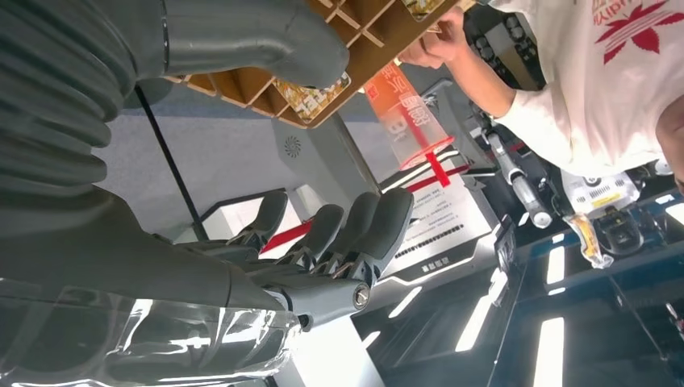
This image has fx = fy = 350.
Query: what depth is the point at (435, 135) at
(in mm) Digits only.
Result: 502
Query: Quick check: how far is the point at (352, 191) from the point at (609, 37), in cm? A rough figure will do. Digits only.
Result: 94
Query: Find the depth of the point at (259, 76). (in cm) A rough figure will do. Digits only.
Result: 27
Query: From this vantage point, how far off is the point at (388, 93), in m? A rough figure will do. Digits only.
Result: 0.53
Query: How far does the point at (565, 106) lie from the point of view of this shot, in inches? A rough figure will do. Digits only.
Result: 29
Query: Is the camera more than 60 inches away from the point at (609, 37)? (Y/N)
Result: N
